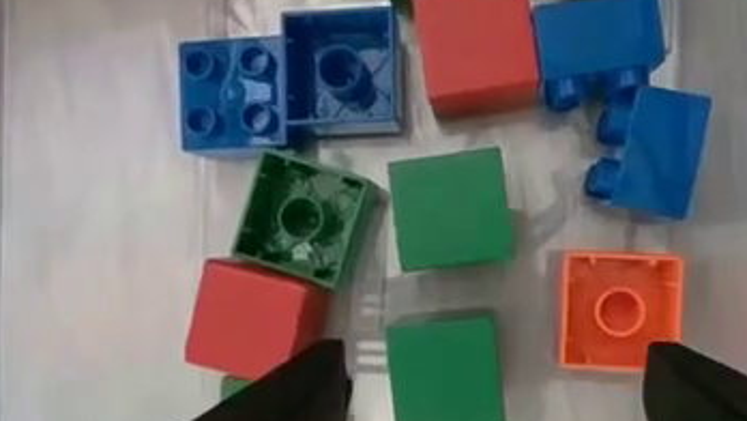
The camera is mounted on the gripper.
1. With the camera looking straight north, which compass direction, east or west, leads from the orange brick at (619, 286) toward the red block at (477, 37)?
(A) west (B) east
A
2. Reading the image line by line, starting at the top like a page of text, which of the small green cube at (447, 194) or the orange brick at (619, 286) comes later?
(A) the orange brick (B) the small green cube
A
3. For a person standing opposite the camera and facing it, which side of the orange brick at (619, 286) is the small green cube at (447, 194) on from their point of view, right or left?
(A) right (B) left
A
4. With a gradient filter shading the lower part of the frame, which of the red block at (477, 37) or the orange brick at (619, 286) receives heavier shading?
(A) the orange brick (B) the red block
A
